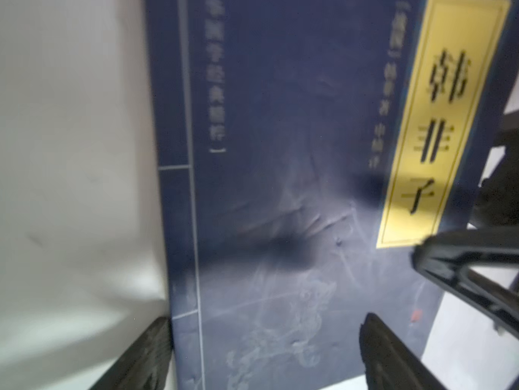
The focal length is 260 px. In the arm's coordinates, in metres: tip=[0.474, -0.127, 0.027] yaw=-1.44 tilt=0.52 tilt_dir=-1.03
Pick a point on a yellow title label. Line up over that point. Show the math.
Yellow title label: at (464, 18)
Where the gripper would land: (251, 299)
Error right in the picture ≈ 0.066 m
Error up in the picture ≈ 0.100 m
Picture right, in the arm's axes = (cos(yaw), sin(yaw)) = (cos(-1.44), sin(-1.44)) = (0.130, -0.991)
Picture up, in the arm's axes = (-sin(yaw), cos(yaw)) = (0.991, 0.130)
Move = error right × picture right + error up × picture up = 0.066 × (0.130, -0.991) + 0.100 × (0.991, 0.130) = (0.108, -0.052) m
Goal = tip + move = (0.474, -0.127) + (0.108, -0.052) = (0.582, -0.179) m
Distance to move = √(0.108² + (-0.052)²) = 0.120 m
Lined up to begin with (within 0.02 m)? 0.120 ≥ 0.02, so no
